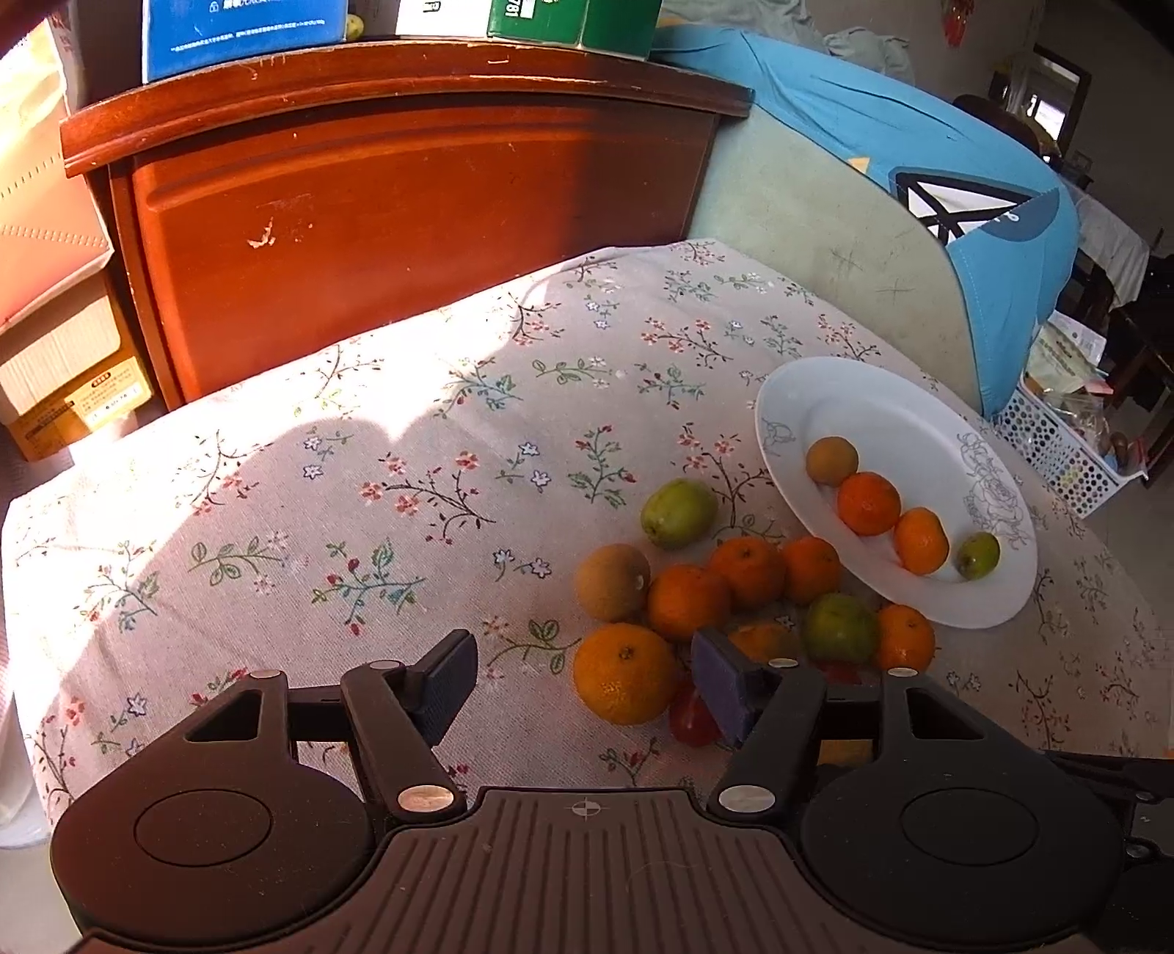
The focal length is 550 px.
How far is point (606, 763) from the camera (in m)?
0.17
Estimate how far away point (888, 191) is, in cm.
32.6
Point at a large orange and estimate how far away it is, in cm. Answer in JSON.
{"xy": [622, 672], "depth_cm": 16.1}
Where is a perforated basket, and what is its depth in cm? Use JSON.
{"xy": [1056, 448], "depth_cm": 89.4}
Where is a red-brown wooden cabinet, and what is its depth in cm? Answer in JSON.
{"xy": [409, 221], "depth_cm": 27.4}
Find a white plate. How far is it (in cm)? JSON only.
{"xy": [874, 395], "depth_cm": 32.8}
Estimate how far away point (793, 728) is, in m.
0.08
